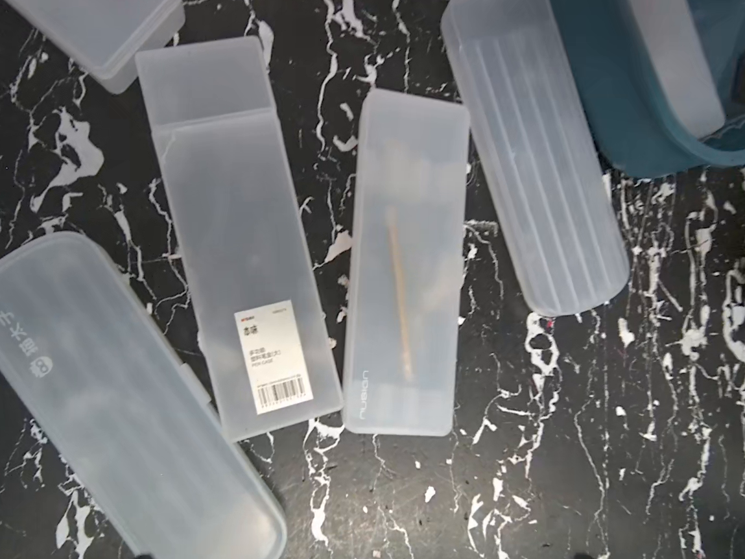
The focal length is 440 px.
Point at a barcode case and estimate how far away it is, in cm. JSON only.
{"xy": [238, 241], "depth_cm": 24.7}
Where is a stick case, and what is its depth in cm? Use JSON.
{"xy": [407, 262], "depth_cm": 28.4}
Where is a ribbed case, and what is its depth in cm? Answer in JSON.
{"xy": [531, 149], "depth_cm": 29.6}
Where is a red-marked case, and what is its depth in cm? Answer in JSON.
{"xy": [72, 6], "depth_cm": 23.5}
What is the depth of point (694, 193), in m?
0.334
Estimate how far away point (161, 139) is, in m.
0.241
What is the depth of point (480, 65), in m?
0.288
